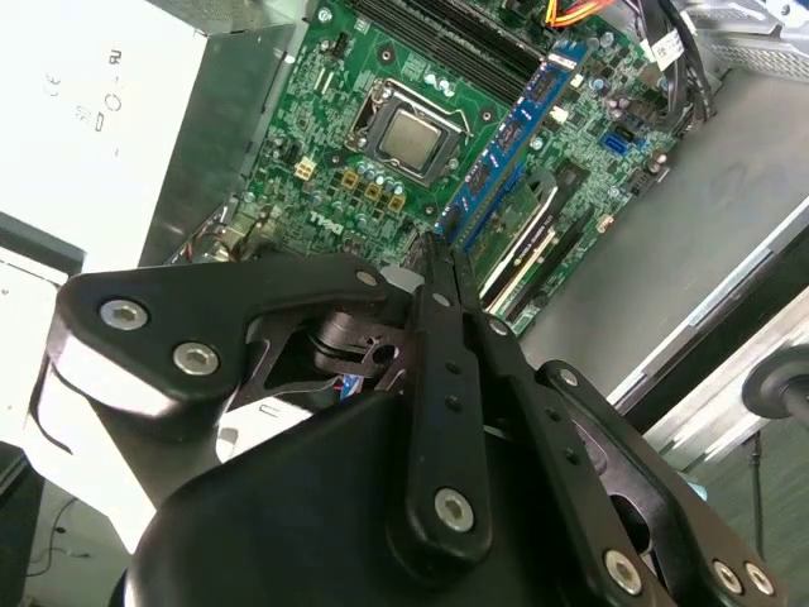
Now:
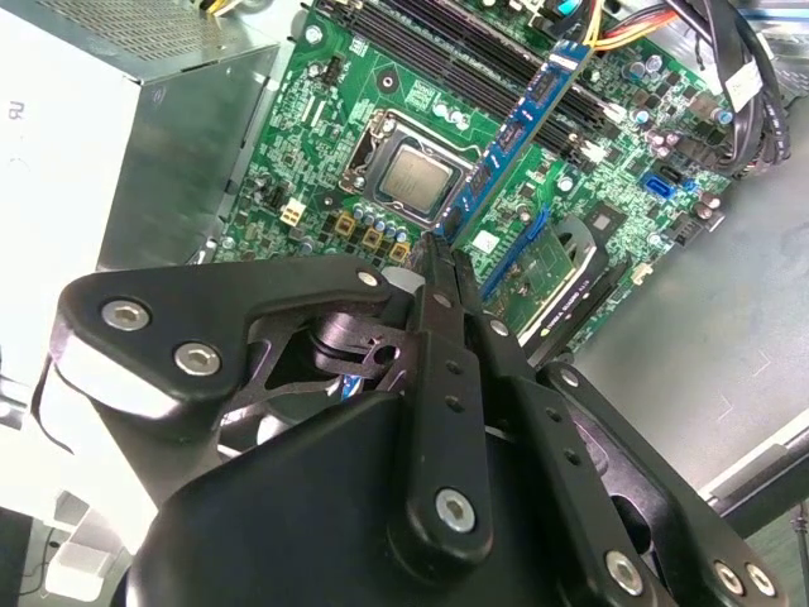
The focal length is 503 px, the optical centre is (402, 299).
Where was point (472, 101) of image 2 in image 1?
[457, 72]
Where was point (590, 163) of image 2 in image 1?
[556, 124]
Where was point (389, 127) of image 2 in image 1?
[388, 94]
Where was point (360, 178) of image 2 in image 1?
[363, 139]
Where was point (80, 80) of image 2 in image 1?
[163, 33]
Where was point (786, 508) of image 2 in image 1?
[700, 380]
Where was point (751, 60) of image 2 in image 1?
[673, 30]
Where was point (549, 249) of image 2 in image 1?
[521, 195]
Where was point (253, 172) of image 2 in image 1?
[272, 134]
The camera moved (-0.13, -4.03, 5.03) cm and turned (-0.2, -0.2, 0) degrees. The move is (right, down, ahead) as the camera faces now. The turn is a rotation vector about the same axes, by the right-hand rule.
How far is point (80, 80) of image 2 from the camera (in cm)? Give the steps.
Same point in image 1: (163, 33)
Lens distortion: small
With the camera's turn undone = (163, 33) rotated by (0.2, 0.2, 0) degrees = (165, 31)
Disparity in x = 165 - 80 = 85 px
Pixels from centre = 165 - 402 = -237 px
Depth = (focal length · move right - pixels from centre · move ahead) / disparity = (503 · (-0.13) - (-237) · 5.03) / 85 = (-65.39 - (-1192.11)) / 85 = 1126.72 / 85 = 13.3 cm
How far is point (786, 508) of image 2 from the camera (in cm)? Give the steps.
Same point in image 1: (700, 380)
Lens distortion: small
With the camera's turn undone = (700, 380) rotated by (0.2, 0.2, 0) degrees = (702, 378)
Disparity in y = 378 - 508 = -130 px
Pixels from centre = 378 - 299 = 79 px
Depth = (focal length · move down - pixels from centre · move ahead) / disparity = (503 · (-4.03) - 79 · 5.03) / (-130) = (-2027.09 - 397.37) / (-130) = -2424.46 / (-130) = 18.6 cm
